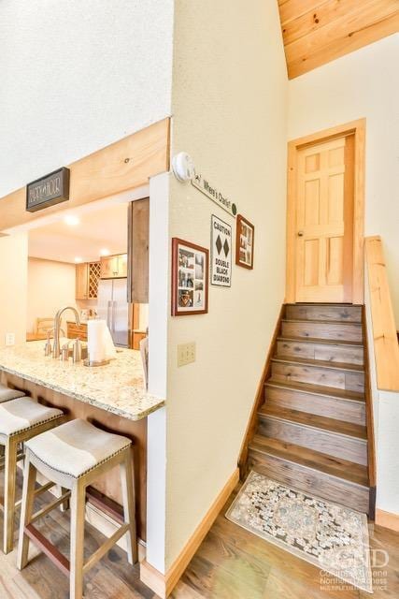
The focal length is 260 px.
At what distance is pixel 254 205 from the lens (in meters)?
2.23

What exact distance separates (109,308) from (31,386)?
2.85 metres

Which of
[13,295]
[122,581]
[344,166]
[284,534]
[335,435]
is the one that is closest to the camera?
[122,581]

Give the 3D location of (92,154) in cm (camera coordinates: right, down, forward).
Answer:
(-62, -83, 150)

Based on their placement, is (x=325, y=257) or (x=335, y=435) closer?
(x=335, y=435)

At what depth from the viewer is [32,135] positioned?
6.30 feet

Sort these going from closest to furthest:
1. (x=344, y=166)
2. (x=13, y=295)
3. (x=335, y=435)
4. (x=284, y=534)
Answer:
(x=284, y=534)
(x=335, y=435)
(x=13, y=295)
(x=344, y=166)

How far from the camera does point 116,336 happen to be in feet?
15.5

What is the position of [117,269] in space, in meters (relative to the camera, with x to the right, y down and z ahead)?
(-1.56, -0.58, 4.96)

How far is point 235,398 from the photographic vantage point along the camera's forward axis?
1.90m

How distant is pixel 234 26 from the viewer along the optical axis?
69.4 inches

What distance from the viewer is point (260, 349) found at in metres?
2.41

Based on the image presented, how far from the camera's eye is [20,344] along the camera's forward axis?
253cm

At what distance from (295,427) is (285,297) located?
1.64 metres

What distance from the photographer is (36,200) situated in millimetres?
1783

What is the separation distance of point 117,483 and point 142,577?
17.1 inches

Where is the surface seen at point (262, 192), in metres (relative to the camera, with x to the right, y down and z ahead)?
(0.57, -0.98, 2.40)

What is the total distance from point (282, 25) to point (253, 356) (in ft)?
12.0

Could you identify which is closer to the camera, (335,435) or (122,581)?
(122,581)

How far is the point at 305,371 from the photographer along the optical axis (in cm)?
250

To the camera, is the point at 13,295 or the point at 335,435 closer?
the point at 335,435

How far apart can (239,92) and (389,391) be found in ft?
7.18

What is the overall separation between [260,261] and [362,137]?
203 cm
